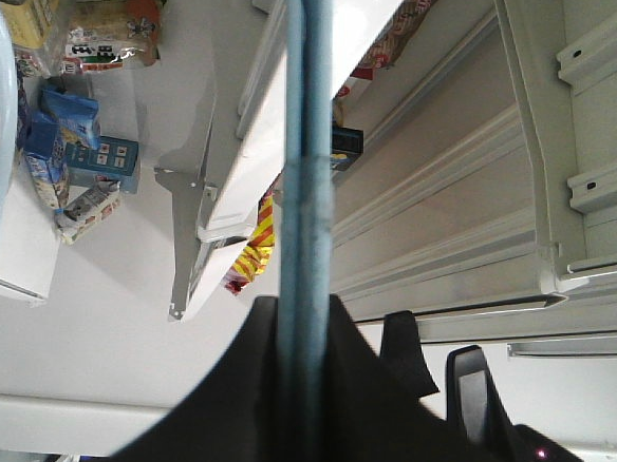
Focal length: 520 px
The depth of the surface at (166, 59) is 0.80 m.
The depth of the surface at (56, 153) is 0.87 m.
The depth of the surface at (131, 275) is 1.36 m.
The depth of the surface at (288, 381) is 0.10 m.
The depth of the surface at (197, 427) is 0.07 m.
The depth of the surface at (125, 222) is 1.39 m.
